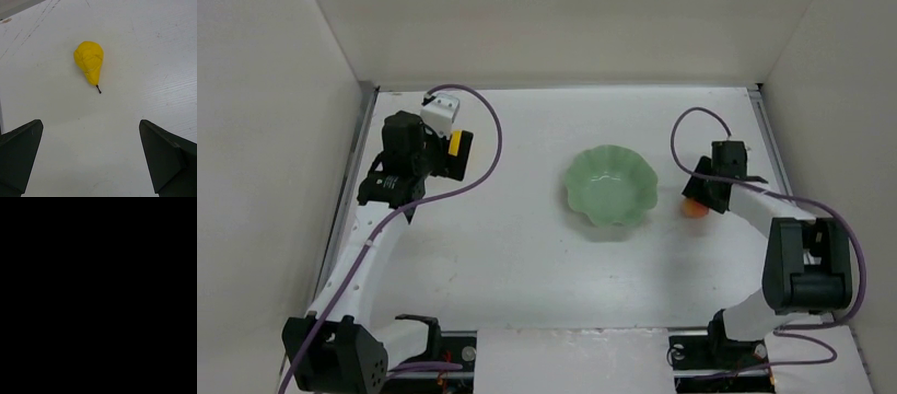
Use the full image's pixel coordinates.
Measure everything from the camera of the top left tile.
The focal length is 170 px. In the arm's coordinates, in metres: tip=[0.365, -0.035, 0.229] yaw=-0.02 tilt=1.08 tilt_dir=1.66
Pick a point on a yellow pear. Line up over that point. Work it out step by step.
Yellow pear: at (89, 60)
Spot straight below the gripper: (115, 131)
Error right in the image ≈ -0.043 m
Error up in the image ≈ 0.142 m
Image right, in the arm's axes = (cos(yaw), sin(yaw)) = (cos(-0.02), sin(-0.02)) = (1.000, -0.020)
Image up, in the arm's axes = (-sin(yaw), cos(yaw)) = (0.020, 1.000)
Move = error right × image right + error up × image up = -0.043 × (1.000, -0.020) + 0.142 × (0.020, 1.000) = (-0.040, 0.143) m
New position = tip + move = (0.365, -0.035) + (-0.040, 0.143) = (0.325, 0.108) m
Distance to move = √((-0.040)² + 0.143²) = 0.148 m
Already lined up (within 0.02 m)? 0.148 ≥ 0.02, so no
